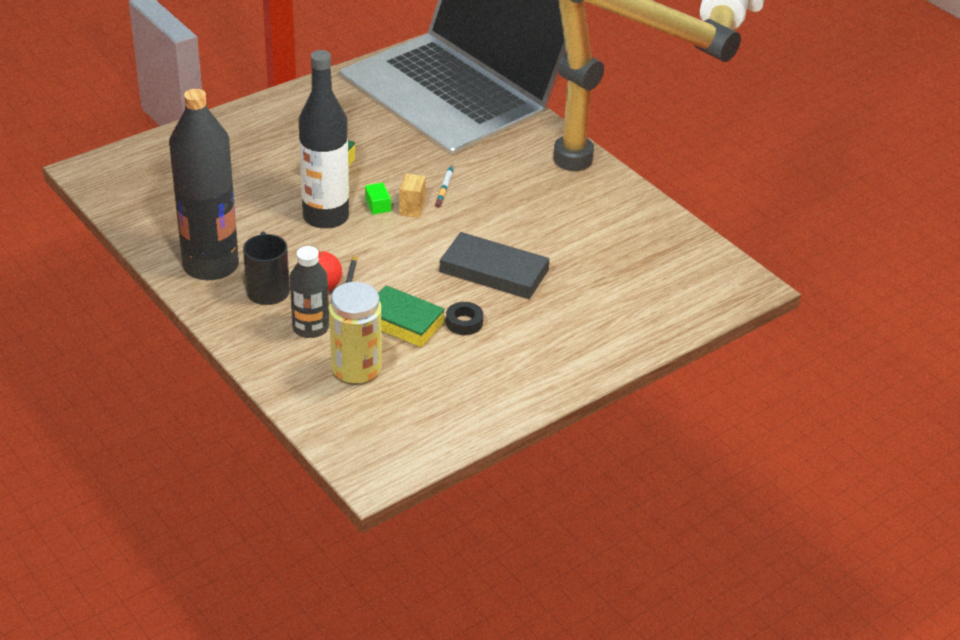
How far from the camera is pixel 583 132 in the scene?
2699 millimetres

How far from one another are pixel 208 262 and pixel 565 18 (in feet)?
2.228

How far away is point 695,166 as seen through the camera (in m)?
4.218

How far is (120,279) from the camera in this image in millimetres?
3781

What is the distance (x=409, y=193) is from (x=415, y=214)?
0.138 feet

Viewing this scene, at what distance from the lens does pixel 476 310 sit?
241.7cm

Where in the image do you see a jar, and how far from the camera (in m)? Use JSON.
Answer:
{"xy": [355, 332], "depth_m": 2.242}

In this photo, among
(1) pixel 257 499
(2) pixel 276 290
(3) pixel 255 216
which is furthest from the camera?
(1) pixel 257 499

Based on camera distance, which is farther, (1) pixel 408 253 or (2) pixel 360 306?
(1) pixel 408 253

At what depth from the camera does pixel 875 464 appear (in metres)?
3.408

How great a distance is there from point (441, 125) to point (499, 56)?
0.683ft

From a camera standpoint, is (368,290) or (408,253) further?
(408,253)

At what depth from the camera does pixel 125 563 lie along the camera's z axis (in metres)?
3.127

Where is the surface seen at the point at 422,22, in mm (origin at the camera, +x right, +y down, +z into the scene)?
(-170, -879, 4727)

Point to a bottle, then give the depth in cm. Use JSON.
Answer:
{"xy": [323, 150], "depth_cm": 248.7}

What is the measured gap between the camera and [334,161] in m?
2.506

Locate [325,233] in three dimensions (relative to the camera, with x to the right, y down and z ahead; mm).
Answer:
(-249, -139, 2577)

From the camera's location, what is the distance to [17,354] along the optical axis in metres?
3.571

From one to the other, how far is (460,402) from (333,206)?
1.488 ft
